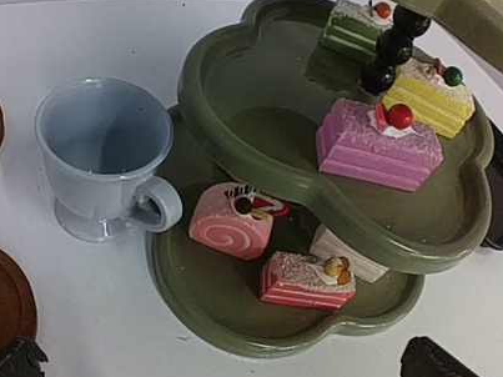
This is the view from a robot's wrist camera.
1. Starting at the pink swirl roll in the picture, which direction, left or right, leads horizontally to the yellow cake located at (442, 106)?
Right
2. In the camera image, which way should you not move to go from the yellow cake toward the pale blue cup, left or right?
Right
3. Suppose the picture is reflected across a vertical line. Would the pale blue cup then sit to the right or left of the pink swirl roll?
Right
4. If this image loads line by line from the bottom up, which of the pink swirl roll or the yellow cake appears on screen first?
The pink swirl roll
